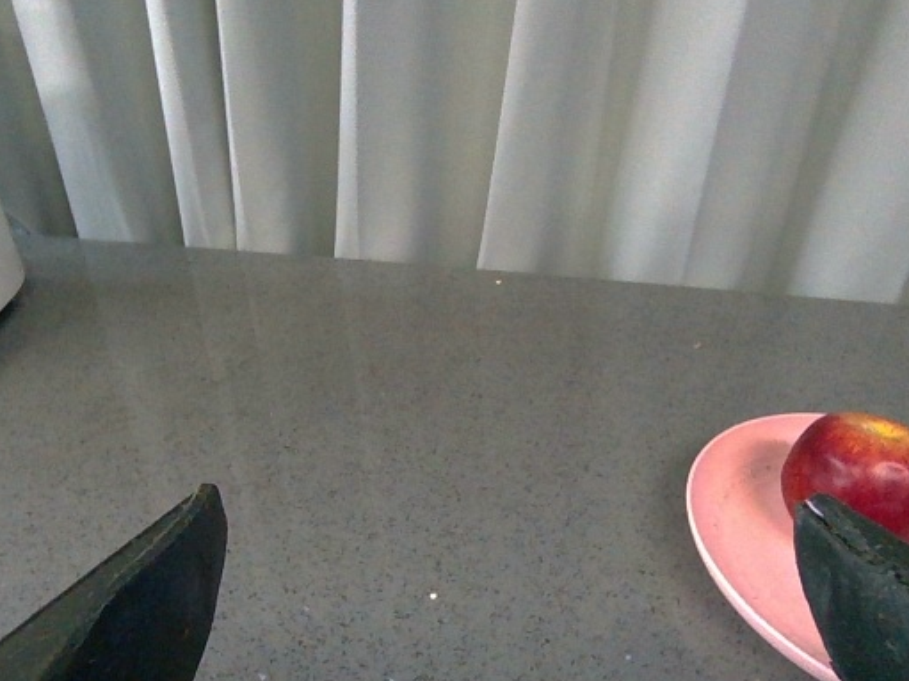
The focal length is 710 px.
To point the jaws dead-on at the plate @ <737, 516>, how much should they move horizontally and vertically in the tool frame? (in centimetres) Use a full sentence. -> In the tool frame, pointing the fingers straight at the plate @ <737, 516> calls for a shift of 17.4cm right and 22.6cm down.
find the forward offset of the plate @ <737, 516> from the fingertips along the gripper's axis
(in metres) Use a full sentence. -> Along where the gripper points, the separation between its tips and the plate @ <737, 516> is 0.250m.
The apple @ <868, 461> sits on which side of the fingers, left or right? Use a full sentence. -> Horizontally, the apple @ <868, 461> is offset from the gripper to the right.
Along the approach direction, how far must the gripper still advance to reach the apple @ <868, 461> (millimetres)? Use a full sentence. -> The apple @ <868, 461> lies ahead of the gripper tips, along the gripper axis, by 227mm.
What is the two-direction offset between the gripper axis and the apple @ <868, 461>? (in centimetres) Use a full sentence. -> The sideways and vertical offset from the gripper's axis to the apple @ <868, 461> is 22.5cm right and 16.6cm down.
